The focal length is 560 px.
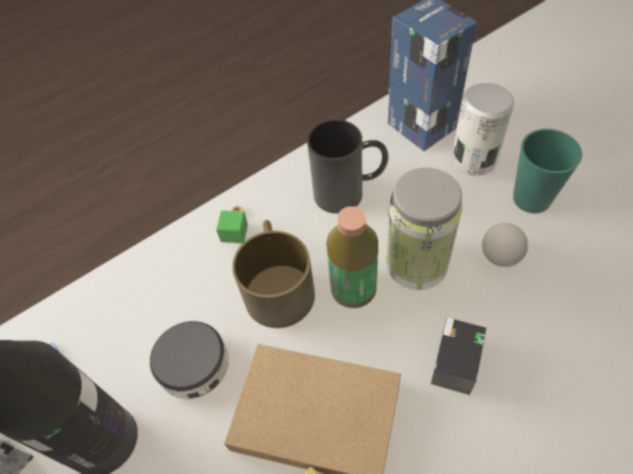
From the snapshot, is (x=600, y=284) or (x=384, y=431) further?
(x=600, y=284)

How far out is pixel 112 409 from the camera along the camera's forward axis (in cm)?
57.4

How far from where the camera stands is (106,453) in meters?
0.58

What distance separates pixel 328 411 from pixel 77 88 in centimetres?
175.2

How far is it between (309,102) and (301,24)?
420mm

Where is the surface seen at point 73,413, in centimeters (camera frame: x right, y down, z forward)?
(-21.0, 15.3, 50.0)

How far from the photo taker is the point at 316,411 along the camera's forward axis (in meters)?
0.60

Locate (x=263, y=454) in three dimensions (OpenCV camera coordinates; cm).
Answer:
(-5.5, 22.6, 58.9)

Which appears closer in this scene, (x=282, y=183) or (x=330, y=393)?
(x=330, y=393)

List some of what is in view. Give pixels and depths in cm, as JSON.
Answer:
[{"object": "mug", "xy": [274, 274], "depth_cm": 73.3}, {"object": "can", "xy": [481, 128], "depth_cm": 72.4}, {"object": "ball", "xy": [505, 244], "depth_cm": 67.8}, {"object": "bottle", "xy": [352, 260], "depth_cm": 61.1}]

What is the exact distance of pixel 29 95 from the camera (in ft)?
6.48

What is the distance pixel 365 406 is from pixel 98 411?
0.867 ft

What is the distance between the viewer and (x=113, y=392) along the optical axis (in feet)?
2.18

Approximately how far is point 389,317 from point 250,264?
18.4cm

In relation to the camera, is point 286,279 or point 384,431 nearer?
point 384,431

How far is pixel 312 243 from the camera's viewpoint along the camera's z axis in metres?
0.76

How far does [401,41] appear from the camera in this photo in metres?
0.73

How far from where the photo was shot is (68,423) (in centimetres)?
50.0
